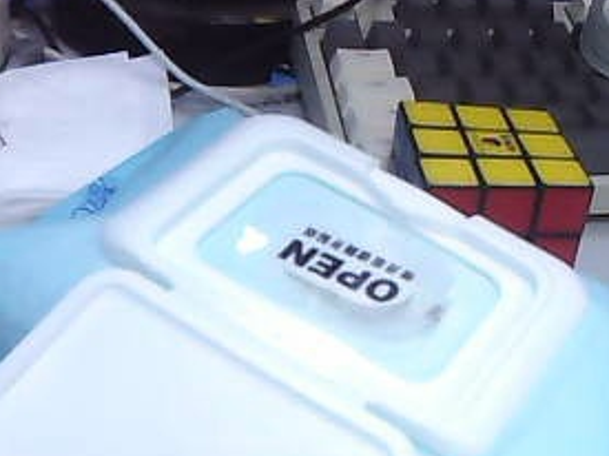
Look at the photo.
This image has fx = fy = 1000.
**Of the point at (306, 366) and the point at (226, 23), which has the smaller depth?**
point at (306, 366)

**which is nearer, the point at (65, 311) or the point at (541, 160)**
point at (65, 311)

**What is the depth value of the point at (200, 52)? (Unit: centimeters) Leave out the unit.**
47.8

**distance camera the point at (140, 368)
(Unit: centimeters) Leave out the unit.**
23.8

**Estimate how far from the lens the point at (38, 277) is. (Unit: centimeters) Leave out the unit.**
26.5

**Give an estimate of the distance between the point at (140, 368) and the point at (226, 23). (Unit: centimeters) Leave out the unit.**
26.9

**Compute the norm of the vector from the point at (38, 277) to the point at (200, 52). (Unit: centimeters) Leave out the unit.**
23.3

